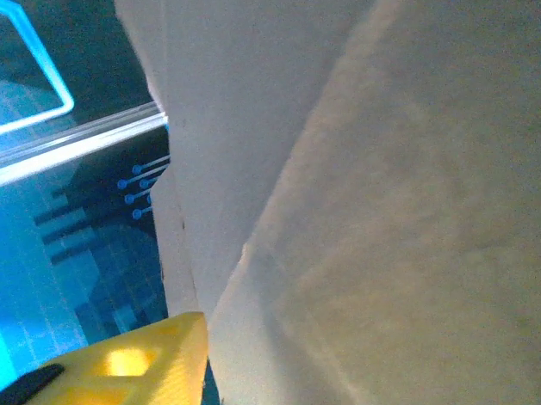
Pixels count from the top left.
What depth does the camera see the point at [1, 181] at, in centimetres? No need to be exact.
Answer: approximately 64cm
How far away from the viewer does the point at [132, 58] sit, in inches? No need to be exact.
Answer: approximately 24in
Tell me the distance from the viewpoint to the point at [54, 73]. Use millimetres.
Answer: approximately 549mm
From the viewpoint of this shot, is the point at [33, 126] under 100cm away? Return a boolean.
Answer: true
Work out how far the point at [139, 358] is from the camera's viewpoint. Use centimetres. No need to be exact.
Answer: approximately 7cm
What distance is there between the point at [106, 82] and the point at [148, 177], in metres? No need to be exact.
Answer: approximately 0.20m
